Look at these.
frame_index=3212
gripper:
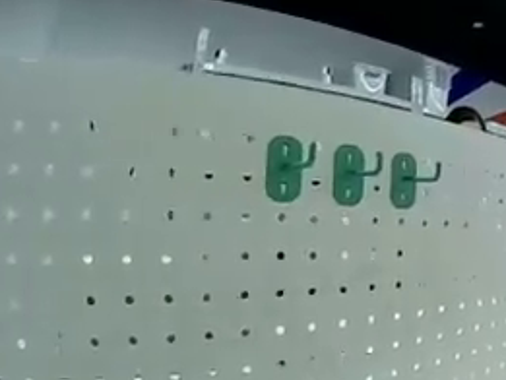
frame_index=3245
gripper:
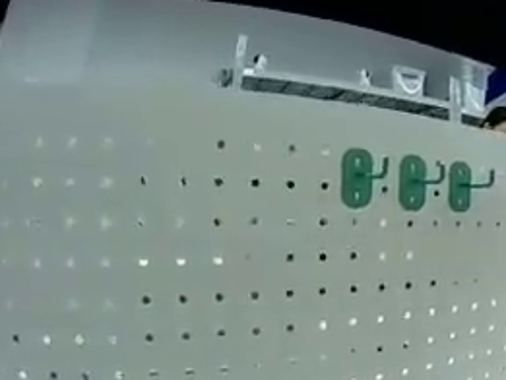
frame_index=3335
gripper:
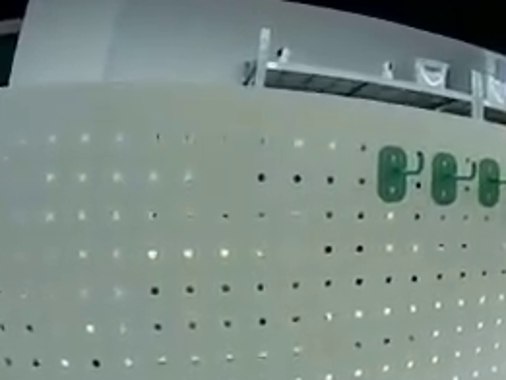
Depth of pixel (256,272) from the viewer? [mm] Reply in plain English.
The distance from the camera to pixel (256,272) is 291 mm.
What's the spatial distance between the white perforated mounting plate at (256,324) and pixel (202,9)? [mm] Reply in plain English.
The Euclidean distance from the white perforated mounting plate at (256,324) to pixel (202,9) measures 2930 mm.
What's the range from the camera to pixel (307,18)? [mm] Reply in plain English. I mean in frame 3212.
Looking through the camera, pixel (307,18) is about 3113 mm away.
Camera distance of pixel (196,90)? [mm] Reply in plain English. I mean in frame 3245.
In camera coordinates, pixel (196,90) has a depth of 278 mm.
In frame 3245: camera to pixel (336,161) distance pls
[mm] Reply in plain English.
The camera sees pixel (336,161) at a depth of 299 mm.
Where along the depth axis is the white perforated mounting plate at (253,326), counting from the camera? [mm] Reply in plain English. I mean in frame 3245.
The distance from the camera to the white perforated mounting plate at (253,326) comes out to 281 mm.
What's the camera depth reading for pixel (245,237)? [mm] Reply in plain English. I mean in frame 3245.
Pixel (245,237) is at a depth of 283 mm.
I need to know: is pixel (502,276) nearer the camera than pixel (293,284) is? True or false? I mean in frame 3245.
false
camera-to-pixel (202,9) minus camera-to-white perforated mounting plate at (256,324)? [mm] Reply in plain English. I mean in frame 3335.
The front-to-back separation from the white perforated mounting plate at (256,324) back to pixel (202,9) is 2531 mm.
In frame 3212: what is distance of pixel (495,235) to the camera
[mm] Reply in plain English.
In camera coordinates, pixel (495,235) has a depth of 345 mm.
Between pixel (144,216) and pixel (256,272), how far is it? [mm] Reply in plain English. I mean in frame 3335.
Going straight from pixel (256,272) to pixel (144,216) covers 90 mm.
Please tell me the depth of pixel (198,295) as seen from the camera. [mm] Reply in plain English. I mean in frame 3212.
The camera is separated from pixel (198,295) by 258 mm.
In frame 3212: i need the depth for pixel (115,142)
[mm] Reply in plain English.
The camera sees pixel (115,142) at a depth of 245 mm.
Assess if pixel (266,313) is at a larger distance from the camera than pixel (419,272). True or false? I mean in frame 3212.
false
